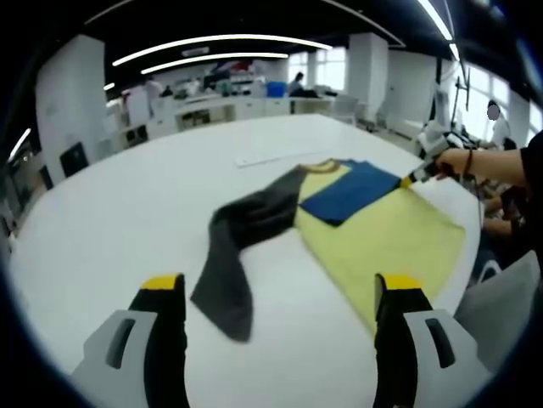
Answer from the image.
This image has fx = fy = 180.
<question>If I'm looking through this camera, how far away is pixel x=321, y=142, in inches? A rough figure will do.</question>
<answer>That's 26 inches.</answer>
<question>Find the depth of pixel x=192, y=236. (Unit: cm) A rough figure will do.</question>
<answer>Maybe 28 centimetres.</answer>
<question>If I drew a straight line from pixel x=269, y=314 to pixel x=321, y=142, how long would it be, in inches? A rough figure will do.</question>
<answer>About 25 inches, straight-line.</answer>
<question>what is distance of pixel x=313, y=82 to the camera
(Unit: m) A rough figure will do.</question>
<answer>It's roughly 5.08 metres from the lens.</answer>
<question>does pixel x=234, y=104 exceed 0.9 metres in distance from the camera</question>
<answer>Yes.</answer>
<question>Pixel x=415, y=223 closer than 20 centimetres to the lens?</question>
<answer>No.</answer>
